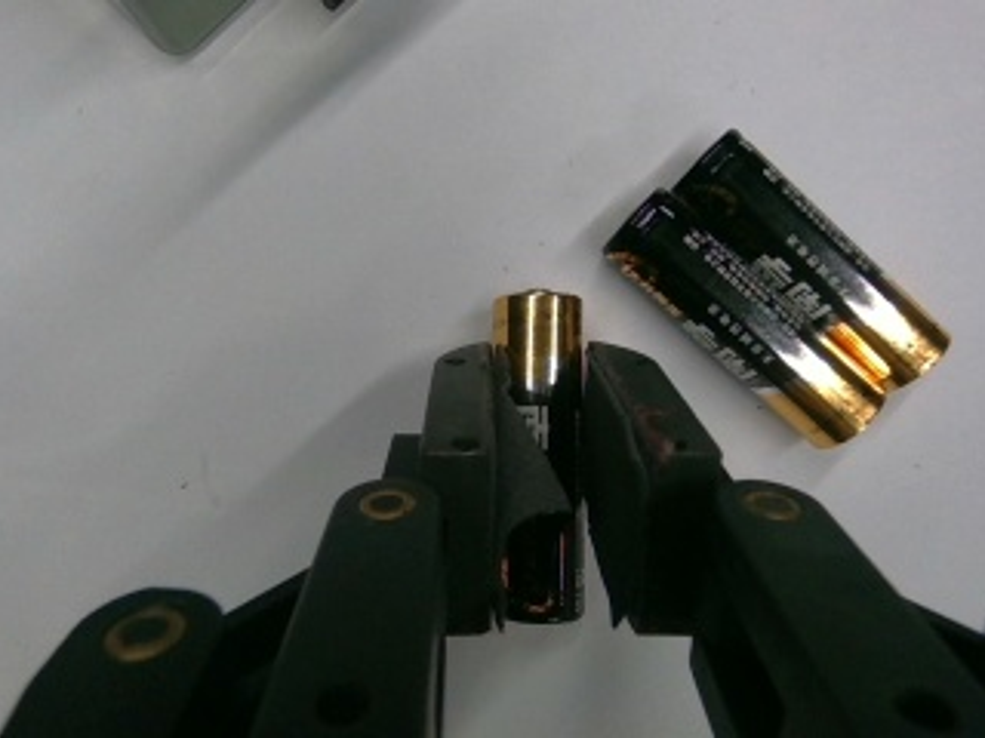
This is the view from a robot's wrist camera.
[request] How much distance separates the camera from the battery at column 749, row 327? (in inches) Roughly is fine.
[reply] 4 in.
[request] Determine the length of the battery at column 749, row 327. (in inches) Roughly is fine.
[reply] 2 in.
